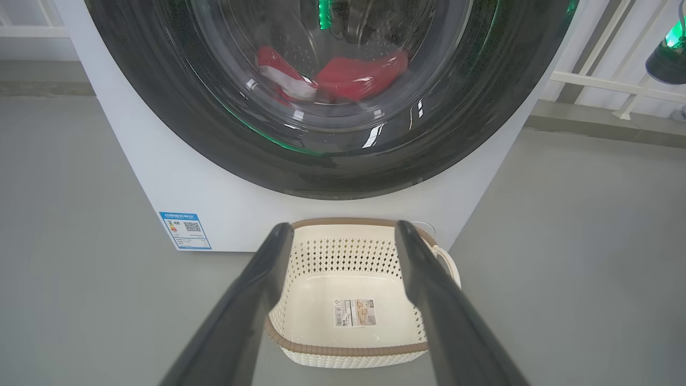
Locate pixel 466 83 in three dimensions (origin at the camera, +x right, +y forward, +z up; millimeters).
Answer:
(163, 340, 161)

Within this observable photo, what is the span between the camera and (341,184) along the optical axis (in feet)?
1.338

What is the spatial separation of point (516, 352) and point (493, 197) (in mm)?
519

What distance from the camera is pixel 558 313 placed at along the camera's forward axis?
588 millimetres

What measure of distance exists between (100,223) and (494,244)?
958 mm

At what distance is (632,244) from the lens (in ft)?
2.676

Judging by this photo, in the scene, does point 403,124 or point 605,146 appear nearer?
point 403,124

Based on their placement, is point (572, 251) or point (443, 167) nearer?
point (443, 167)

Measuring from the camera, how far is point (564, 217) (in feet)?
2.845

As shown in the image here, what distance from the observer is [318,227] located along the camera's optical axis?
1.628 feet

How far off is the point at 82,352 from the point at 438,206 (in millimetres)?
619

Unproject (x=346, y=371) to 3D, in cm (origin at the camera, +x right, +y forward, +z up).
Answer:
(0.6, 43.4, -28.0)

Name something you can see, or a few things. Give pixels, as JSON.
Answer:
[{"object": "washing machine door", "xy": [225, 140]}, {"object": "clothes", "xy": [359, 78]}]

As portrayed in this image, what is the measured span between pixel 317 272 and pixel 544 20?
1.729ft

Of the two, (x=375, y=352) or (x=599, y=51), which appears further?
(x=599, y=51)

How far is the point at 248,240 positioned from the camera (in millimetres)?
506

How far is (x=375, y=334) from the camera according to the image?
1.584 ft

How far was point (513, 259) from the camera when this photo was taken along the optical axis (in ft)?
2.259
